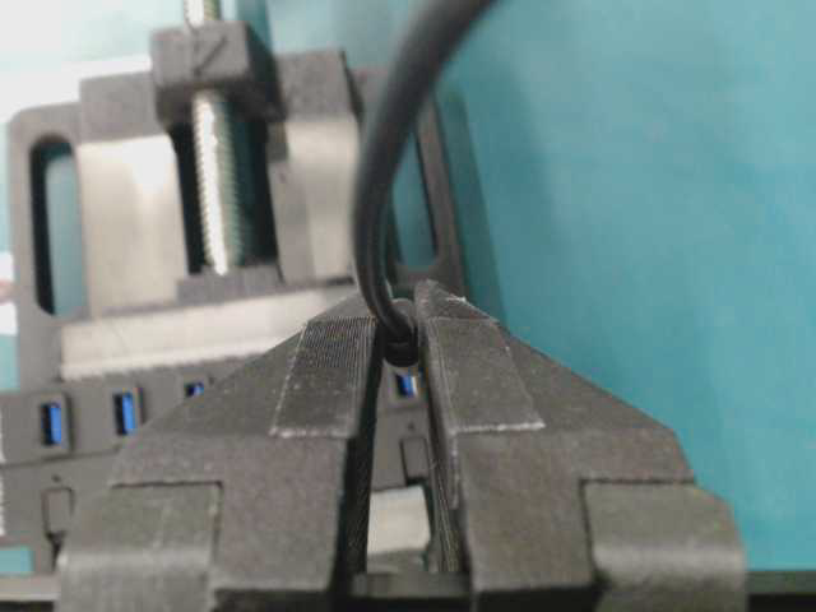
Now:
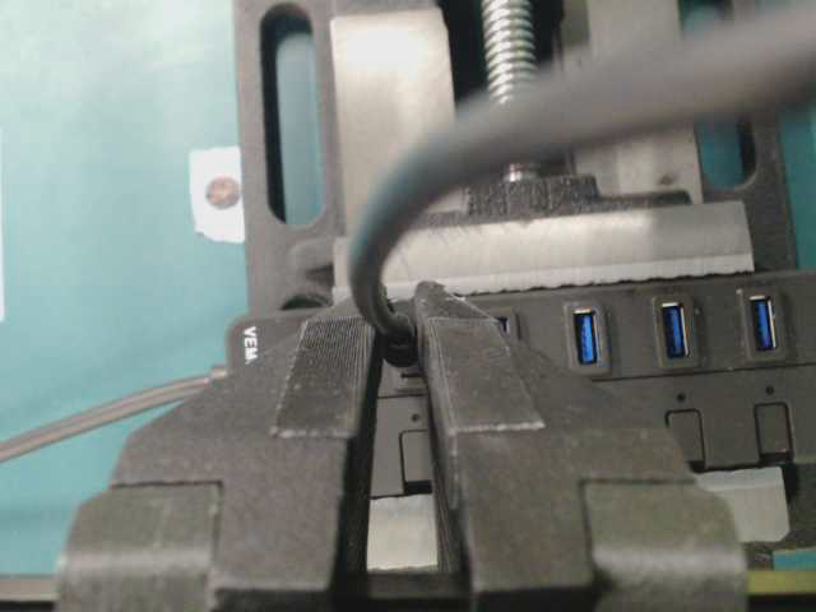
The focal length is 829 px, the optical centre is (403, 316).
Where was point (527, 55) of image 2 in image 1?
[231, 173]
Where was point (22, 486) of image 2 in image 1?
out of view
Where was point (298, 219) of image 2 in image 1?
[65, 311]
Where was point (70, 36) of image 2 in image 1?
out of view
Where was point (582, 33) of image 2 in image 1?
[281, 152]
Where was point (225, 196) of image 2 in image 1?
[2, 294]
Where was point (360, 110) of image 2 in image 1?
[104, 220]
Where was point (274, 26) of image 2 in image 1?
[43, 153]
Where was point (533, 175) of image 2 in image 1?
[236, 267]
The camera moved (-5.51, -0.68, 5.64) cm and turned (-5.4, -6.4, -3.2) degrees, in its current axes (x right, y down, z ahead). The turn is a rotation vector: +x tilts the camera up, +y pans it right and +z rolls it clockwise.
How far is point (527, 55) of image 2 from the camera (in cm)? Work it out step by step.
Same point in image 1: (231, 173)
Lens distortion: small
Corrected for the turn = (231, 173) rotated by (5.4, 6.4, 3.2) degrees = (334, 87)
Disparity in x = 334 - 527 = -193 px
Pixels from centre = 334 - 403 = -69 px
Depth = (focal length · move right - pixels from centre · move ahead) / disparity = (829 · (-5.51) - (-69) · 5.64) / (-193) = (-4567.79 - (-389.16)) / (-193) = -4178.63 / (-193) = 21.7 cm
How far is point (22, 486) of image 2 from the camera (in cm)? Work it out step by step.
Same point in image 1: out of view, so can't triangulate
Estimated depth ≈ 24.8 cm
